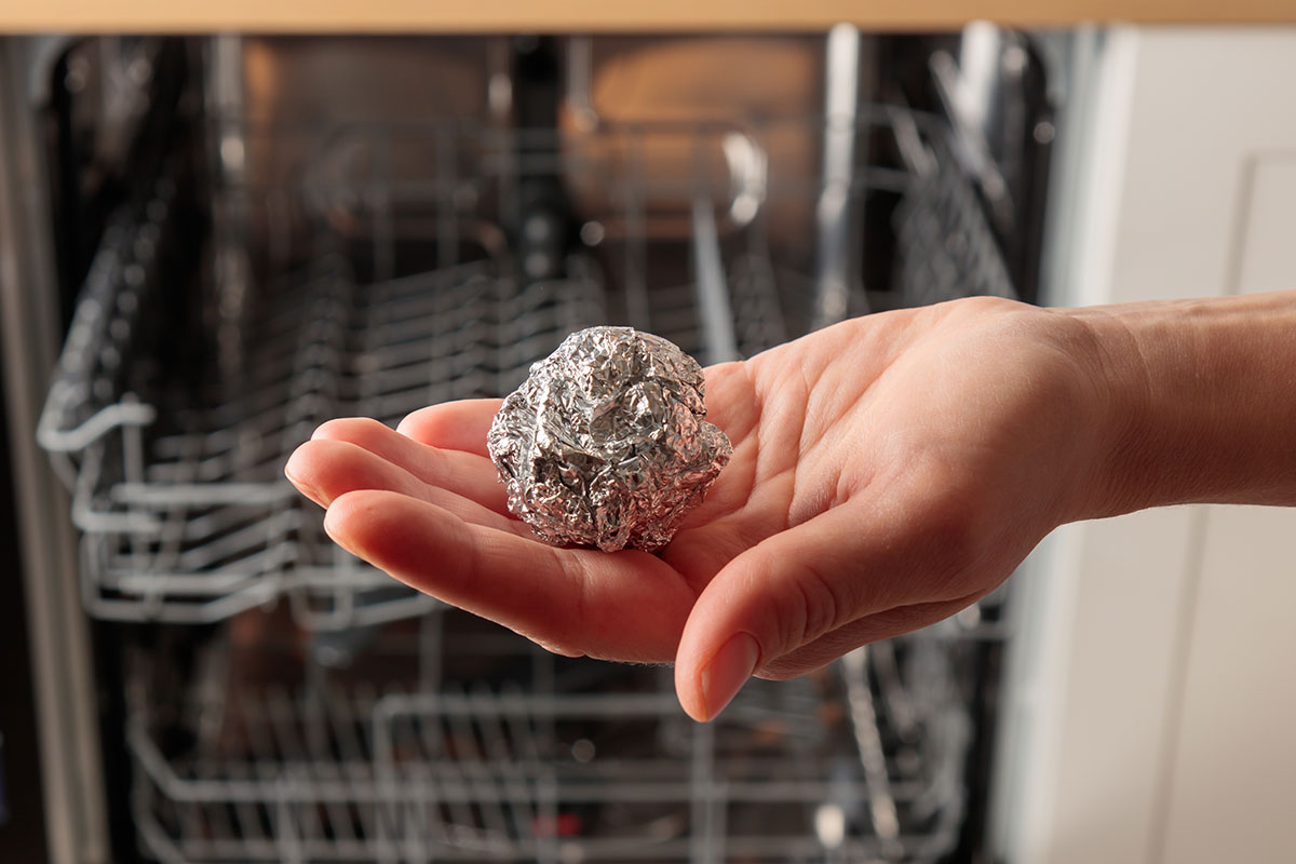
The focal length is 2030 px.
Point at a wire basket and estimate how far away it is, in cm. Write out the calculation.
Location: (427, 318)
Opposite edges: (45, 442), (947, 147)
Size in the image = sqrt((947 - 45)^2 + (442 - 147)^2) = 949 px
Real size ≈ 51.0 cm
Distance from the camera = focal length * real size / size in the image = 2030 * 51.0 / 949 = 109.1 cm
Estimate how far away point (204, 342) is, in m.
1.11
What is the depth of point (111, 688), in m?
0.97
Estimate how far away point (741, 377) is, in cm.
74.9
